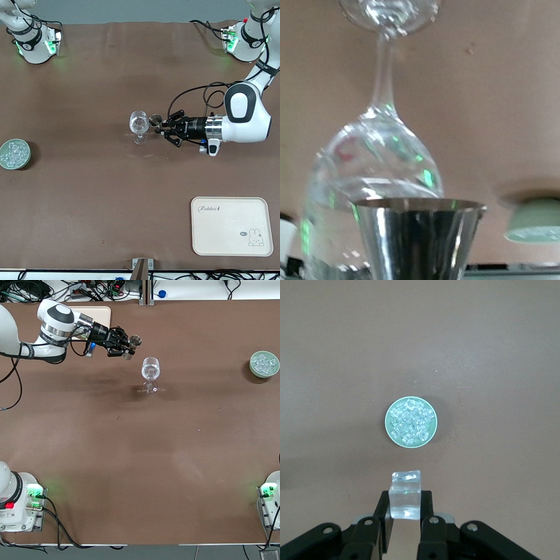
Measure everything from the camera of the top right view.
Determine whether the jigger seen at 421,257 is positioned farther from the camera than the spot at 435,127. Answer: nope
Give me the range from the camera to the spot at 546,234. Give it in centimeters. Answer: 72.3 cm
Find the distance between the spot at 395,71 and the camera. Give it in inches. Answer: 15.1 in
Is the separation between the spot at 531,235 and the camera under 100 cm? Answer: yep
